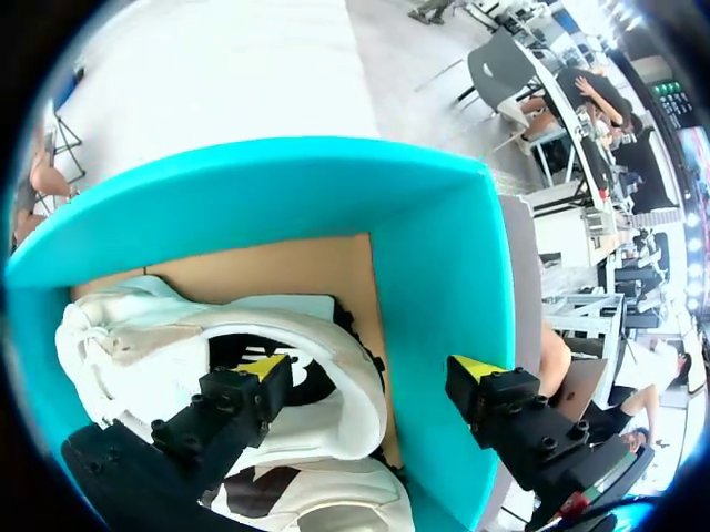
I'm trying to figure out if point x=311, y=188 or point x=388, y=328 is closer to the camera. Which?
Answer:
point x=311, y=188
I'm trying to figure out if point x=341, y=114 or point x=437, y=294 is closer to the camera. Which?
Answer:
point x=437, y=294
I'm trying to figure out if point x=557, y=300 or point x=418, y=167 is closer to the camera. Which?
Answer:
point x=418, y=167
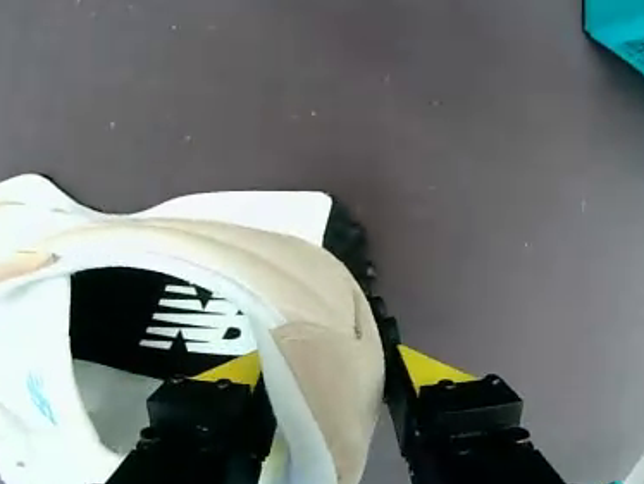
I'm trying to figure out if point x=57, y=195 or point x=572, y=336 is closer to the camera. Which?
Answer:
point x=57, y=195
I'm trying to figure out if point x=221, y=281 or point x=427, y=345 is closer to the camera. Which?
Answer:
point x=221, y=281
